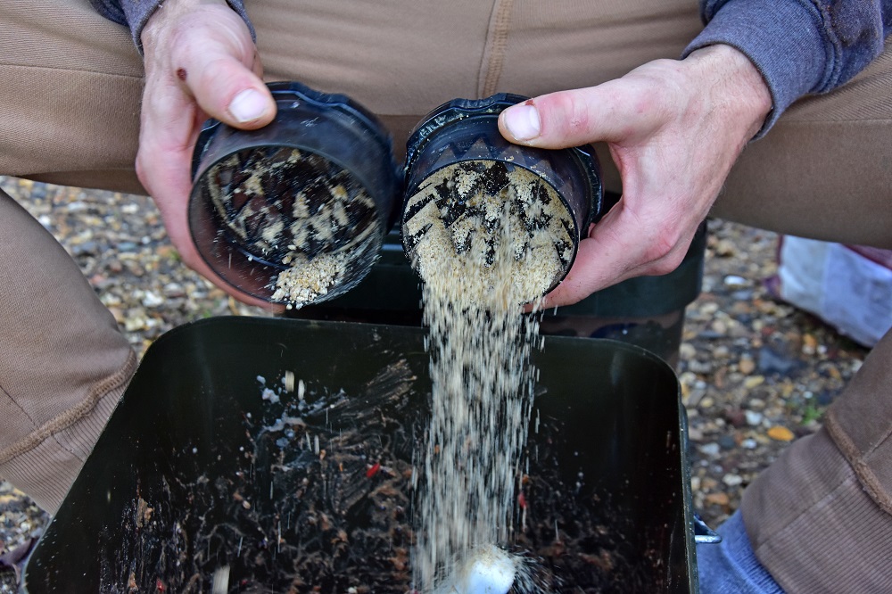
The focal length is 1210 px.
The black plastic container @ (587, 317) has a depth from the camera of 64.8cm.
